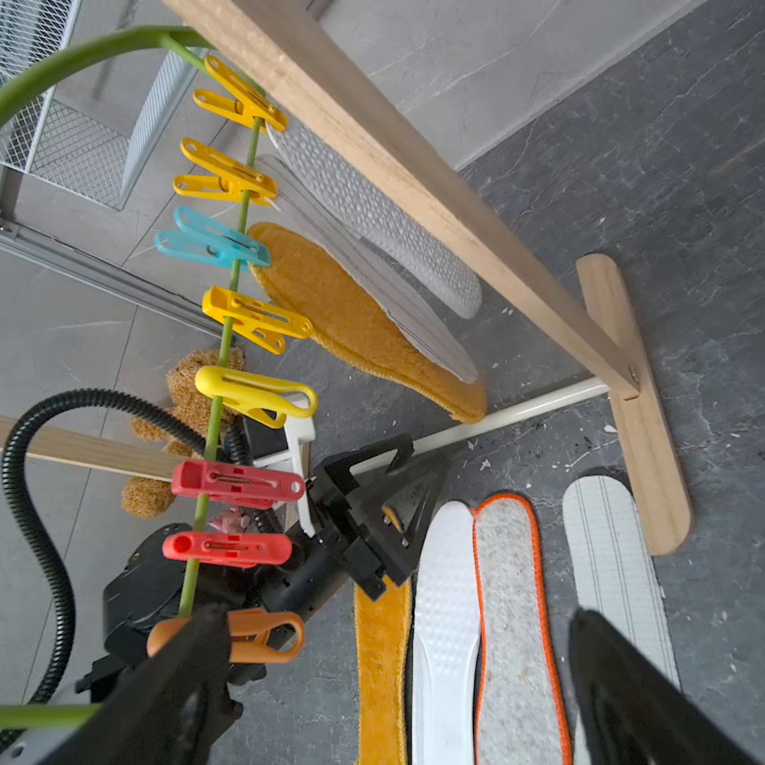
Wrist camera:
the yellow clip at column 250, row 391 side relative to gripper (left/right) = Left.
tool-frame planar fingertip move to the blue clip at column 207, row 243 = 10.1 cm left, 5.0 cm up.
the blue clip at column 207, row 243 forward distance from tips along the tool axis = 16.0 cm.
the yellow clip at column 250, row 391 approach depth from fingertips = 12.5 cm.
